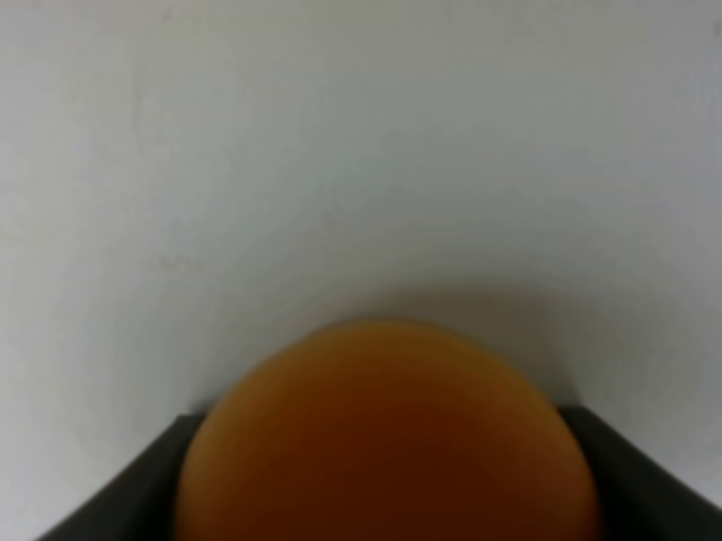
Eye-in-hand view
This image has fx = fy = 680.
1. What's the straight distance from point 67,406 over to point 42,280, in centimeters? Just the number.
2.4
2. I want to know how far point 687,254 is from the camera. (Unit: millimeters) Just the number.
117
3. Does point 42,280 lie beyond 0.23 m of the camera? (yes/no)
No
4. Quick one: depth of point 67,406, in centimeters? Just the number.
12.6
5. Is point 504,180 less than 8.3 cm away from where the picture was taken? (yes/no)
No
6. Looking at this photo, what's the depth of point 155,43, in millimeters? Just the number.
110
